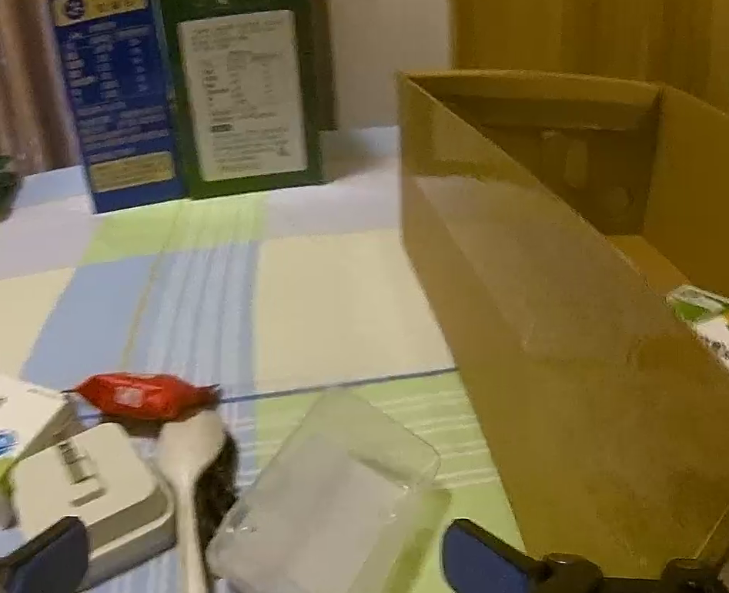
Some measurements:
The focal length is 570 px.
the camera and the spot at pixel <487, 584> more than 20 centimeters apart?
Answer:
no
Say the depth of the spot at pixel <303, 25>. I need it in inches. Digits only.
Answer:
17.6
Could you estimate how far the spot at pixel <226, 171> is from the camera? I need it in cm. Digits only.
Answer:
50.1
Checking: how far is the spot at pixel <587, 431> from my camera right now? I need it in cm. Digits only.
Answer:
15.3
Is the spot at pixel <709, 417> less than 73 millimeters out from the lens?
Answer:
no
